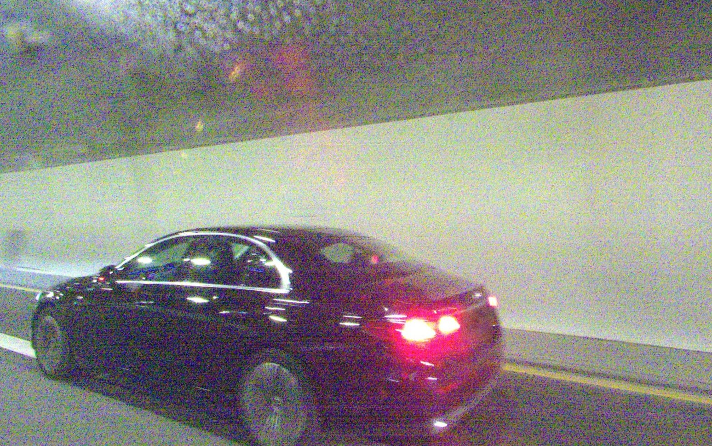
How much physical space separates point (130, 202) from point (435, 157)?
8240 millimetres

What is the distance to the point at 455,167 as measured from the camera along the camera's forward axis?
682 cm

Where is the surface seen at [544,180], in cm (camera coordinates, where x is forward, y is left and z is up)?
(620, -260, 57)

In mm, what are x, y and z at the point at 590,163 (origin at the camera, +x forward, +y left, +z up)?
(5876, -3076, 749)

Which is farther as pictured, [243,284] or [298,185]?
[298,185]

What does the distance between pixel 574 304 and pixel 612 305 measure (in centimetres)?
43

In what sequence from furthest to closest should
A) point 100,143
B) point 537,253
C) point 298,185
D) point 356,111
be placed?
point 100,143 > point 298,185 > point 356,111 > point 537,253

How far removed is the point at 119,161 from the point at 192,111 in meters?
3.36

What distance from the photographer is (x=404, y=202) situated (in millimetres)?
7331

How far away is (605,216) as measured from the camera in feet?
19.1

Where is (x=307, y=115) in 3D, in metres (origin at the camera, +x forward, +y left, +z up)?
(7.95, 0.85, 1.82)

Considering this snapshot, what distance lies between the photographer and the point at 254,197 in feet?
30.0

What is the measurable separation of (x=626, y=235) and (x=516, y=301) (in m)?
1.60

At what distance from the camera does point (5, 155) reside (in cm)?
1429

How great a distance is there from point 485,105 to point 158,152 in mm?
7577

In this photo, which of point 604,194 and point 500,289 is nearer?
point 604,194

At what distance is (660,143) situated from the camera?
5439mm

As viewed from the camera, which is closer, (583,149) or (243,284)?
(243,284)

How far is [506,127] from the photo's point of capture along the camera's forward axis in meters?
6.31

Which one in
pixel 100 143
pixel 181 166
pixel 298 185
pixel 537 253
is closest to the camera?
pixel 537 253

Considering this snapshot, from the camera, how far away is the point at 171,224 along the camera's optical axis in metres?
10.5

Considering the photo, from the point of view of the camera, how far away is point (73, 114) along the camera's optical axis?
11.3 meters

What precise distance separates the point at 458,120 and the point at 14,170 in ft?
47.9
